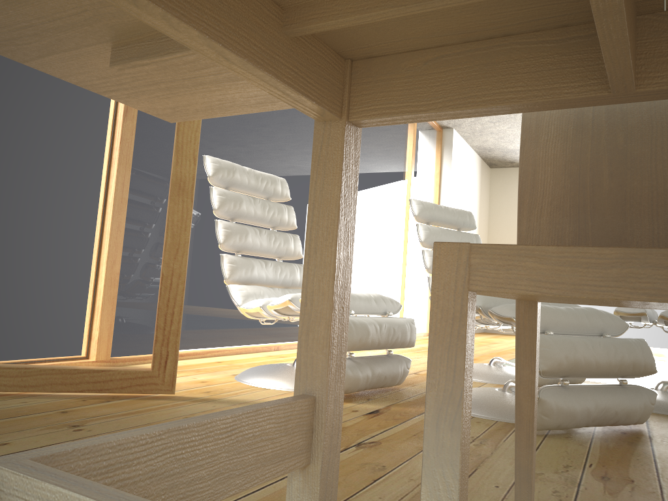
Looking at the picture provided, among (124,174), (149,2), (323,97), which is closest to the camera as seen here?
(149,2)

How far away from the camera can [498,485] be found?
1221 millimetres

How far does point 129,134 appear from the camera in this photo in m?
1.94

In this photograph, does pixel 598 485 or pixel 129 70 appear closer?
pixel 129 70

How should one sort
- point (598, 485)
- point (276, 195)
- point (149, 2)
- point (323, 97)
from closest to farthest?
point (149, 2)
point (323, 97)
point (598, 485)
point (276, 195)

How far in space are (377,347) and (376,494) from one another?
1125mm

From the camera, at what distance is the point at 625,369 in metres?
1.88

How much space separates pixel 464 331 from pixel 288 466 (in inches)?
12.5

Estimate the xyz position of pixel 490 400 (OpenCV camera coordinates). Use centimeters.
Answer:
(55, 59, 203)

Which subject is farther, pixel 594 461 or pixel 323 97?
pixel 594 461

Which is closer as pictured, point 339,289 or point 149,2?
point 149,2

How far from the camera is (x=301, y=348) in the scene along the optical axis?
825 millimetres

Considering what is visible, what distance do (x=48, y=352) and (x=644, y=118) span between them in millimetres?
1737

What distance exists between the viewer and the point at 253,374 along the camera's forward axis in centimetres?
235

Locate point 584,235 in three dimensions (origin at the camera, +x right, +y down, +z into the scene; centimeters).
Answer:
(40, 0, 92)

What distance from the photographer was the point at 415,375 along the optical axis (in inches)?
116

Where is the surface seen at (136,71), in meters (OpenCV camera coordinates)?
(-0.33, -0.27, 0.96)

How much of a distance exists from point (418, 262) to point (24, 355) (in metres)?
4.84

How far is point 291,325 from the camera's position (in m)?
3.90

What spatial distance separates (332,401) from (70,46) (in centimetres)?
66

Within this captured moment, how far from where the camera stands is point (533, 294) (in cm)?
57

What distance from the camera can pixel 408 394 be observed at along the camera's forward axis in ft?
7.61

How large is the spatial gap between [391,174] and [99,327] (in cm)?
397
